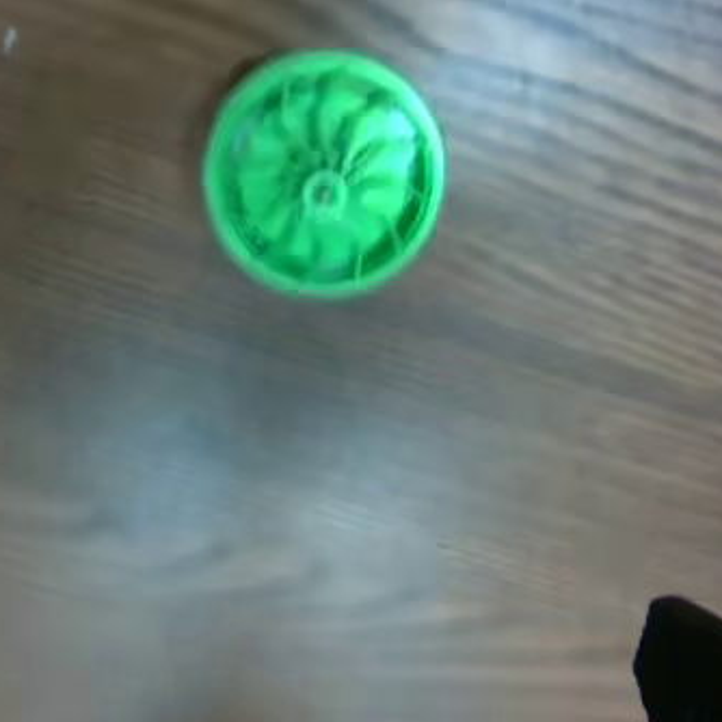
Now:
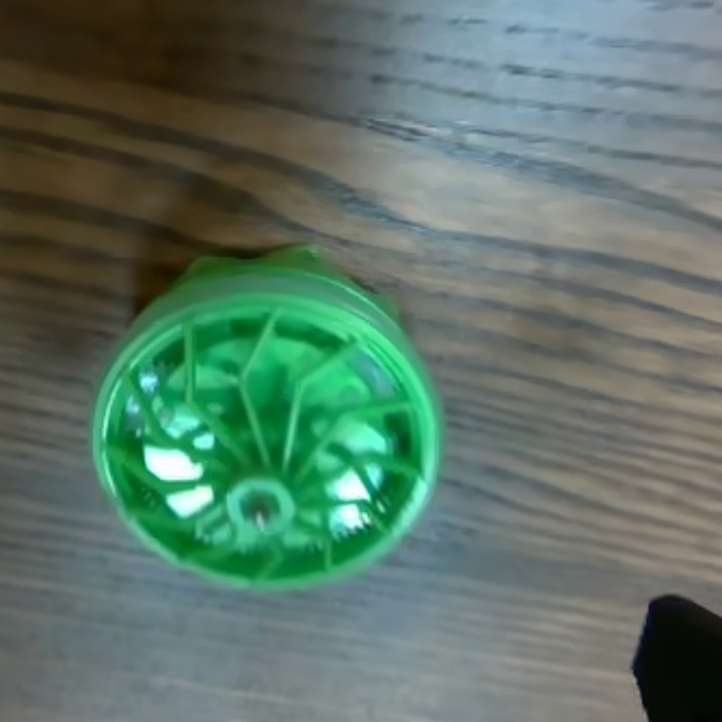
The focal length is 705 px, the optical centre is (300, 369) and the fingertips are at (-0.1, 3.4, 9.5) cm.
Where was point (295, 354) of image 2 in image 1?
[354, 103]
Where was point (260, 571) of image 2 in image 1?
[306, 273]
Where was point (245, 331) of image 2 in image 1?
[321, 83]
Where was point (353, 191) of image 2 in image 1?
[398, 17]
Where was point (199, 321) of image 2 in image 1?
[295, 71]
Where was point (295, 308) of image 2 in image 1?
[359, 66]
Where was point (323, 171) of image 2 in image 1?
[380, 0]
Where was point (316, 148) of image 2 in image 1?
out of view
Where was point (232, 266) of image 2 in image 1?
[313, 54]
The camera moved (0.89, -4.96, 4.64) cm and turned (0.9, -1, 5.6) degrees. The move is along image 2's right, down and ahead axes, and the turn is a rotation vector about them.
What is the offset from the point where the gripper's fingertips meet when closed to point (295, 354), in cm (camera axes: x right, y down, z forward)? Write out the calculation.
Match in image 1: (354, 103)
Lens distortion: small
Corrected for the turn = (354, 103) rotated by (-0.9, 1, -5.6) degrees = (340, 111)
Disparity in y = 111 - 354 = -243 px
Pixels from centre = 111 - 369 = -258 px
Depth = (focal length · move down - pixels from centre · move ahead) / disparity = (705 · (-4.96) - (-258) · 4.64) / (-243) = (-3496.8 - (-1197.12)) / (-243) = -2299.68 / (-243) = 9.5 cm
Right of the camera = (x - centre x) · depth / focal length = (295 - 300) · 9.5 / 705 = -0.1 cm
Down from the camera = (y - centre y) · depth / focal length = (354 - 369) · 9.5 / 705 = -0.2 cm
From the fingertips = (right, down, depth) - fingertips = (-0.1, -0.2, 9.5) - (-0.1, 3.4, 9.5) = (0.0, -3.6, 0.0) cm
Between the fingers? no
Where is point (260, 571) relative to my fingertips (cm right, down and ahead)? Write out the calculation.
Match in image 1: (306, 273)
Lens distortion: small
Corrected for the turn = (306, 273) rotated by (-0.9, 1, -5.6) degrees = (309, 283)
Disparity in y = 283 - 571 = -288 px
Pixels from centre = 283 - 369 = -86 px
Depth = (focal length · move down - pixels from centre · move ahead) / disparity = (705 · (-4.96) - (-86) · 4.64) / (-288) = (-3496.8 - (-399.04)) / (-288) = -3097.76 / (-288) = 10.8 cm
Right of the camera = (x - centre x) · depth / focal length = (260 - 300) · 10.8 / 705 = -0.6 cm
Down from the camera = (y - centre y) · depth / focal length = (571 - 369) · 10.8 / 705 = 3.1 cm
From the fingertips = (right, down, depth) - fingertips = (-0.6, 3.1, 10.8) - (-0.1, 3.4, 9.5) = (-0.5, -0.3, 1.3) cm
Between the fingers? maybe
